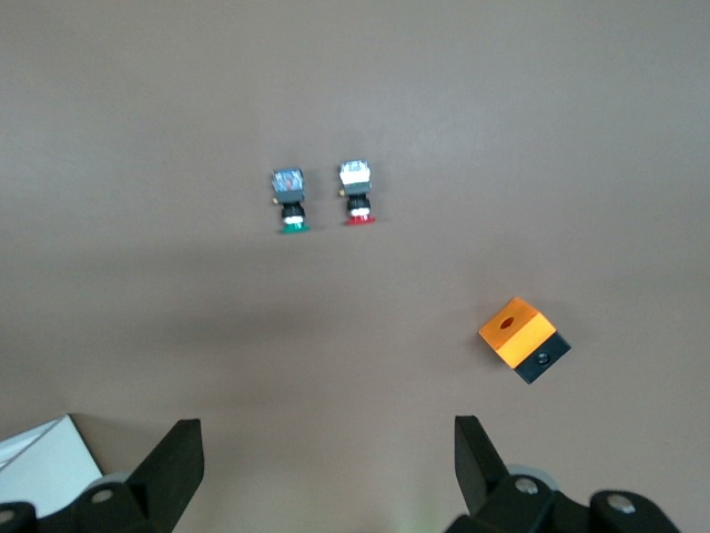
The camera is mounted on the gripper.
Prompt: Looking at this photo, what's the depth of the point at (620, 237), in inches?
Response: About 22.6 in

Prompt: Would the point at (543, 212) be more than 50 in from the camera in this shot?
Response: Nope

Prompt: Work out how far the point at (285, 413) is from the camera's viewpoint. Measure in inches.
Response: About 24.2 in

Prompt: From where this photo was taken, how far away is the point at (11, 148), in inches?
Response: About 20.9 in

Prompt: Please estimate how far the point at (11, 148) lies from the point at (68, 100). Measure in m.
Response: About 0.095 m

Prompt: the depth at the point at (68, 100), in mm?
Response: About 522 mm

